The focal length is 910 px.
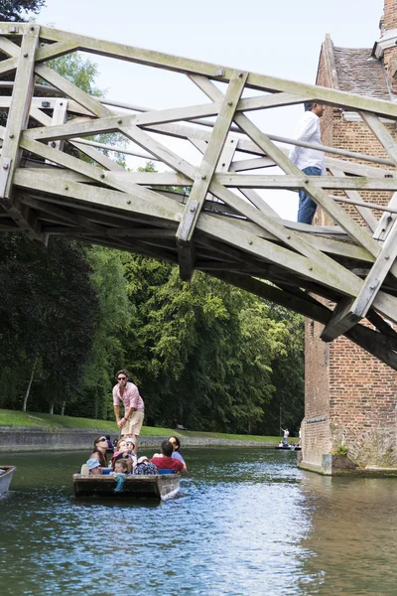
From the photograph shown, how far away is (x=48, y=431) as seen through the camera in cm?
2989

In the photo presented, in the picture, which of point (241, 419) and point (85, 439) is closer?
point (85, 439)

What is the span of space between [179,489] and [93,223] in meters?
5.74

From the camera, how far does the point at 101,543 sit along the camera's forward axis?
8008mm

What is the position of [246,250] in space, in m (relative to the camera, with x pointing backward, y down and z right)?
(-7.41, -0.38, 0.39)

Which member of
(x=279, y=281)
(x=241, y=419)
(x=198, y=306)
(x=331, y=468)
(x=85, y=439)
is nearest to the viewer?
(x=279, y=281)

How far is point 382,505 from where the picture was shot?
40.4 ft

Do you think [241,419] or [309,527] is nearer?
[309,527]

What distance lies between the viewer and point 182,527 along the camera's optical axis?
30.7 ft

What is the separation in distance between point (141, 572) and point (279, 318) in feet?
179

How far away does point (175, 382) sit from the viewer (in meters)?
46.6

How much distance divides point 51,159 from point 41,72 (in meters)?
0.77

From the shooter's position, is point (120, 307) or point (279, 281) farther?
point (120, 307)

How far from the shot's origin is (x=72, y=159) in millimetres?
7574

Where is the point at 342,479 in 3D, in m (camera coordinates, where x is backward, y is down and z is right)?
(-17.48, 3.48, 2.77)

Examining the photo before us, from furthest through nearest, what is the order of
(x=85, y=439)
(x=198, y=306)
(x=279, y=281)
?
(x=198, y=306) → (x=85, y=439) → (x=279, y=281)

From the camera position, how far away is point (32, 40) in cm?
763

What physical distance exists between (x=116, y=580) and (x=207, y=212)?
3.00 m

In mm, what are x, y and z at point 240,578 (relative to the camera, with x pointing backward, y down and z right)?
(-6613, 2036, 306)

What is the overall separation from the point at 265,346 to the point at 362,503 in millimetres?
40212

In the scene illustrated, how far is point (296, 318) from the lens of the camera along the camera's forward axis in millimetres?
59125

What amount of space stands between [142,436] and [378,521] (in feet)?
88.6

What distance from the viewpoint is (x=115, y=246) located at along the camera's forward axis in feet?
29.8
